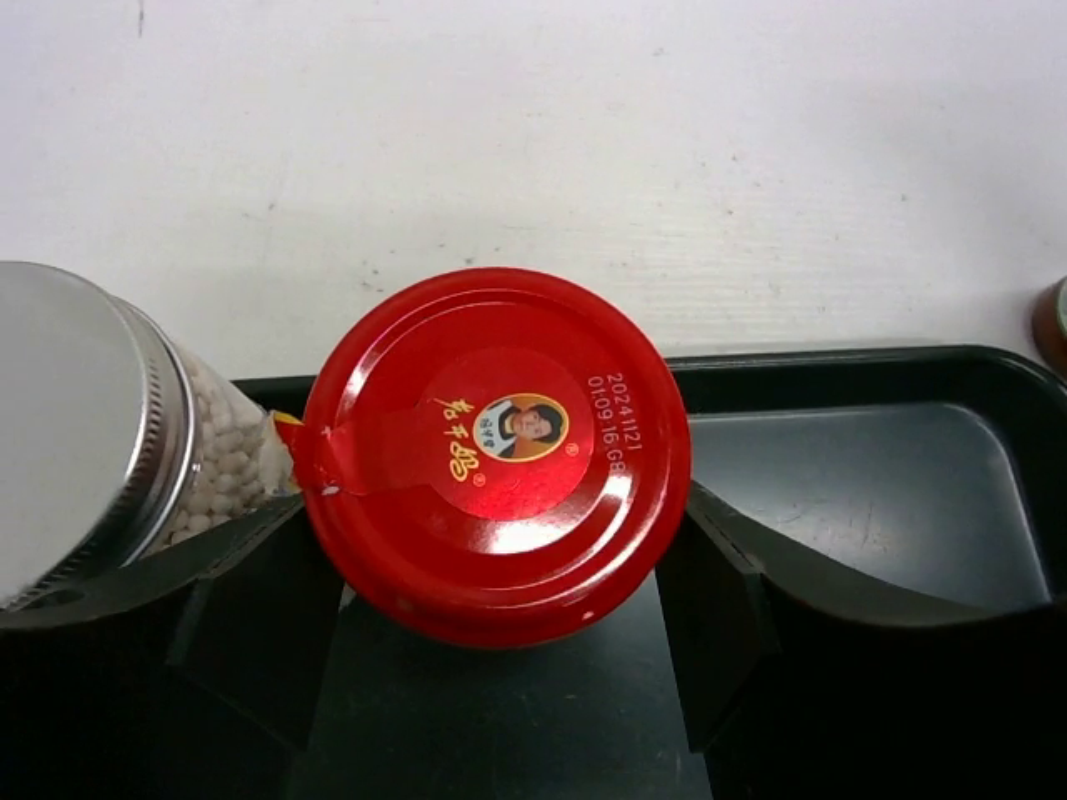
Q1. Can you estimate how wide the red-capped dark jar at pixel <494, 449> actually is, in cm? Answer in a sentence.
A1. To grasp the red-capped dark jar at pixel <494, 449>, the gripper must open about 6.5 cm.

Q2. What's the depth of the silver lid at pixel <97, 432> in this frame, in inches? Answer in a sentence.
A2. The depth of the silver lid at pixel <97, 432> is 3.8 in.

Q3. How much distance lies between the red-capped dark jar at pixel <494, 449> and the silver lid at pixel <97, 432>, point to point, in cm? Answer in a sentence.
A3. From the red-capped dark jar at pixel <494, 449> to the silver lid at pixel <97, 432> it is 6.0 cm.

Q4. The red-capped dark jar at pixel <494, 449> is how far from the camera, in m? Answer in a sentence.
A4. From the viewpoint of this photo, the red-capped dark jar at pixel <494, 449> is 0.108 m away.

